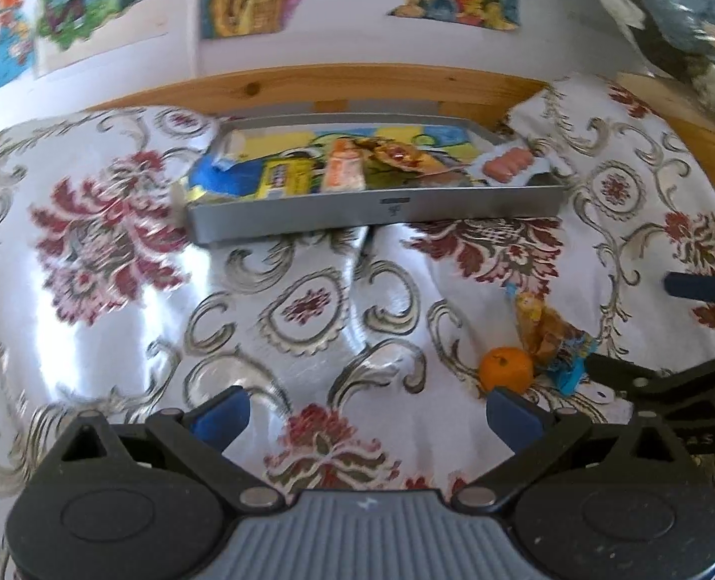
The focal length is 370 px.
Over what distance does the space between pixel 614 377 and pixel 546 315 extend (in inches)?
3.88

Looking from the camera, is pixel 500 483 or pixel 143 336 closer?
pixel 500 483

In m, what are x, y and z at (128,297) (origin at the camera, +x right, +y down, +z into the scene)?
(-0.171, 0.004, 0.240)

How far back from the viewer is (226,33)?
1.429ft

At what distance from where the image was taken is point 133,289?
0.805ft

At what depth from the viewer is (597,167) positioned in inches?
13.80

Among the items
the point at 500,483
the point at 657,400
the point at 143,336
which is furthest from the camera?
the point at 143,336

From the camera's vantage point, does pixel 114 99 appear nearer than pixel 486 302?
No

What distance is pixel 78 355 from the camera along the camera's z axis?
0.191 m

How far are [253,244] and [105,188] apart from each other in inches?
6.20

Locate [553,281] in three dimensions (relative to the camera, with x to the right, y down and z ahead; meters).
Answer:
(0.160, -0.008, 0.275)

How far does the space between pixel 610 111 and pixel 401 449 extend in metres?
0.452

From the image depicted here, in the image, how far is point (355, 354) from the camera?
0.730ft

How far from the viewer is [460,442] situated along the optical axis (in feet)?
0.672

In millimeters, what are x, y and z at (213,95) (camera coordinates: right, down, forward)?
(-199, -266, 430)

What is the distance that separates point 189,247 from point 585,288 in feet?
1.111

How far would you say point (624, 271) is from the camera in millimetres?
294

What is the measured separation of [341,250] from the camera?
0.949ft

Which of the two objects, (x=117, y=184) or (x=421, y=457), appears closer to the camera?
(x=421, y=457)

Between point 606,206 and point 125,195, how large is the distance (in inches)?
19.06

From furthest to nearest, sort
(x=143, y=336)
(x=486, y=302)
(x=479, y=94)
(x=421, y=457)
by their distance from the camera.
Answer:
(x=479, y=94) > (x=486, y=302) > (x=143, y=336) > (x=421, y=457)

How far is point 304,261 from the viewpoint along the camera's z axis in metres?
0.302

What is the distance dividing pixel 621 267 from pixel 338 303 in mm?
278
